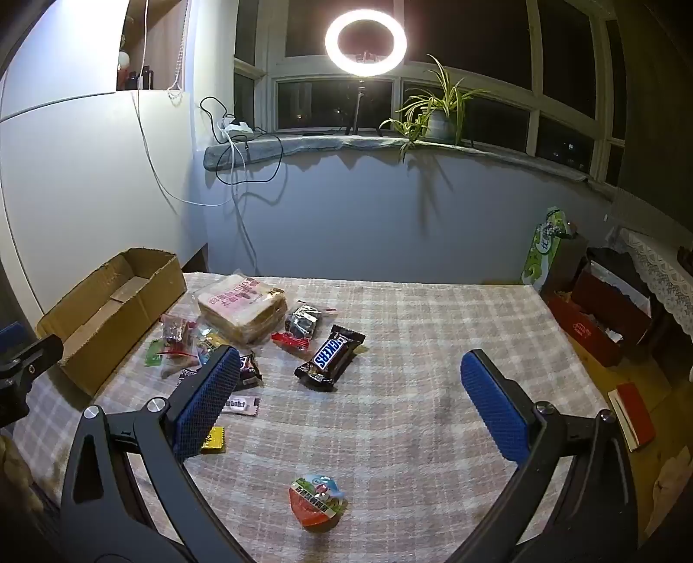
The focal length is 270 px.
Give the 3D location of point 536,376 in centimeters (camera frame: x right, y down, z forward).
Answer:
(22.5, 12.3, 24.2)

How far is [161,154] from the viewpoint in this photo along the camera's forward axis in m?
0.519

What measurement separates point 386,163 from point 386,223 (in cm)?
17.7

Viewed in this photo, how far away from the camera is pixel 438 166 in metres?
0.684

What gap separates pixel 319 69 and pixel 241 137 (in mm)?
789

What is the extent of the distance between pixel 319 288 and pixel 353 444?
24.0 centimetres

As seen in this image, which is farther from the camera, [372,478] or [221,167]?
[221,167]

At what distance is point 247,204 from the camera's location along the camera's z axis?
2.495 ft

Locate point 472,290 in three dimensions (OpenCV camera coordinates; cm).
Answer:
(19.8, 2.8, 39.3)

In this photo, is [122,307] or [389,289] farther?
[389,289]

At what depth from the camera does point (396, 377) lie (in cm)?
26.1

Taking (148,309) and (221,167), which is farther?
(221,167)

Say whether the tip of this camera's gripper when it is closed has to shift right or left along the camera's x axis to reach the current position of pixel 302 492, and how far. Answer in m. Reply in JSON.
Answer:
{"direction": "left", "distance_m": 0.034}

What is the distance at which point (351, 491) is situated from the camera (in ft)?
0.514

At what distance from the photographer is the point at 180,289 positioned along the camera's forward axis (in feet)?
1.196

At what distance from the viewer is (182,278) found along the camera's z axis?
36.8cm

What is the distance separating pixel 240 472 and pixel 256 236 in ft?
2.419

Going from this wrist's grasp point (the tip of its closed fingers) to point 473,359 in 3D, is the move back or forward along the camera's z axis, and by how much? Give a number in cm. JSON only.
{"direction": "back", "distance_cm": 3.6}

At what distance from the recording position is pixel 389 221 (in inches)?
30.40

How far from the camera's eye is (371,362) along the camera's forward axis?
0.919 feet

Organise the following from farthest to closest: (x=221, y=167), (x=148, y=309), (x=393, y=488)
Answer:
(x=221, y=167), (x=148, y=309), (x=393, y=488)

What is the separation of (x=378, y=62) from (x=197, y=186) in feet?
2.317

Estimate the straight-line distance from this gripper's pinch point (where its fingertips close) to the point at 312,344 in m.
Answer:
0.183

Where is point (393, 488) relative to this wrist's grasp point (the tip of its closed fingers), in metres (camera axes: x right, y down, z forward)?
(0.034, 0.133, 0.028)

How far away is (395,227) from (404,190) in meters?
0.114

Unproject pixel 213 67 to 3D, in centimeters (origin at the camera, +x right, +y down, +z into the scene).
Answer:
(-46.2, -70.6, 62.3)

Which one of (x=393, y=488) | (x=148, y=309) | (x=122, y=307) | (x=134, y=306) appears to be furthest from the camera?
(x=148, y=309)
